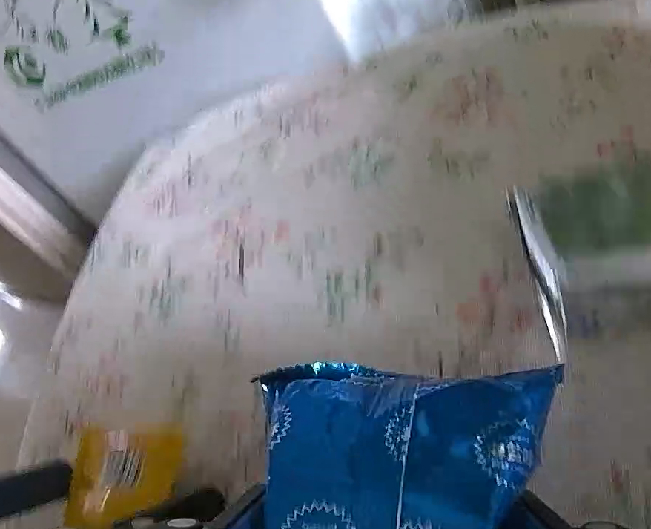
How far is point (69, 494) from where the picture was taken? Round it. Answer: Along the camera's viewing axis, point (69, 494) is 21 cm out.
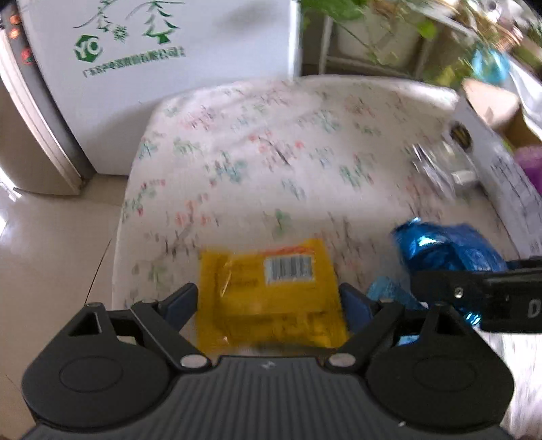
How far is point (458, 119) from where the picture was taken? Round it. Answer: Along the camera's viewing axis, point (458, 119) is 21 cm out.
